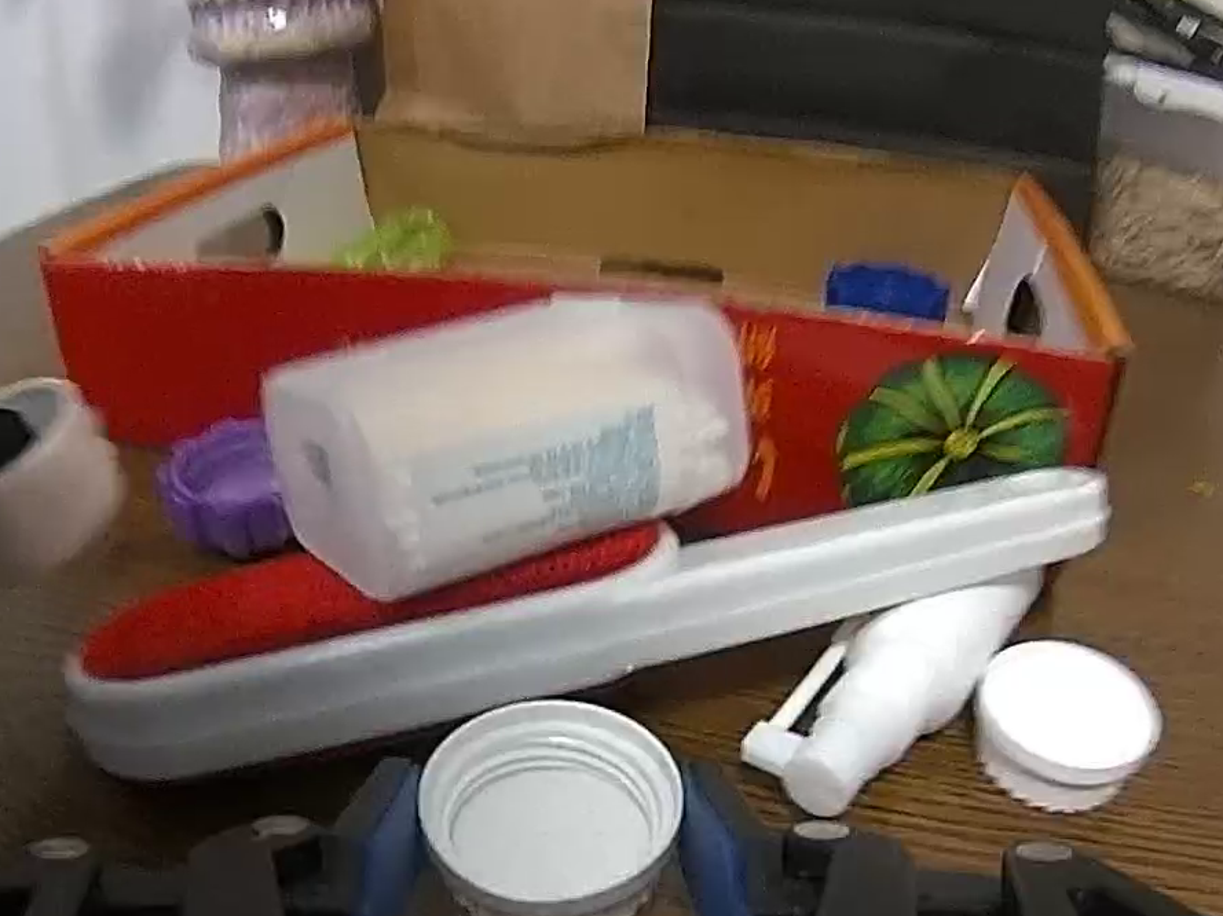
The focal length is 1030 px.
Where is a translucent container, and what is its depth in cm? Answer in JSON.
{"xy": [506, 432], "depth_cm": 18.7}
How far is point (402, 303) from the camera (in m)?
0.27
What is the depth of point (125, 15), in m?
0.76
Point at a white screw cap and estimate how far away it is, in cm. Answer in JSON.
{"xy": [549, 808], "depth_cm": 13.5}
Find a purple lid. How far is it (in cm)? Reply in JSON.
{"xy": [218, 484], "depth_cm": 27.0}
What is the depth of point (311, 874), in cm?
9.7
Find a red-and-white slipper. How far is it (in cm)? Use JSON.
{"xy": [590, 611], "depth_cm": 19.4}
